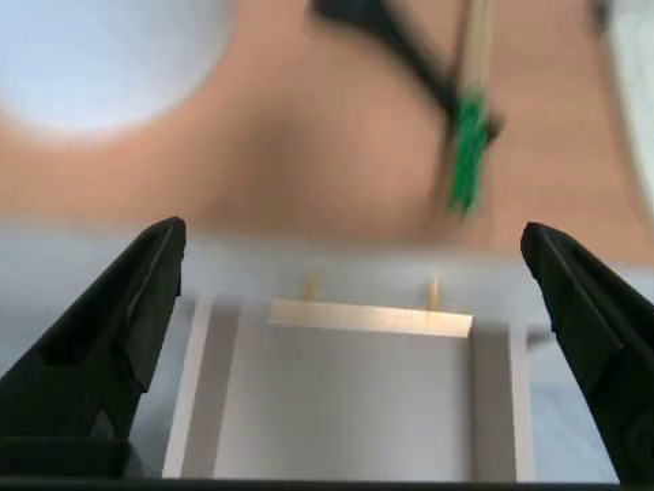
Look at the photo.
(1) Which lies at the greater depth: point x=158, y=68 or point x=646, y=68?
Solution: Between point x=646, y=68 and point x=158, y=68, the one that lies farther from the camera is point x=646, y=68.
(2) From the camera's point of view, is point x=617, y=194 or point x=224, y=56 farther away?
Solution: From the camera's viewpoint, the farther of point x=224, y=56 and point x=617, y=194 is point x=224, y=56.
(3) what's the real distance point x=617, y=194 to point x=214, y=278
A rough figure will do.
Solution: The straight-line distance between point x=617, y=194 and point x=214, y=278 is 11 inches.
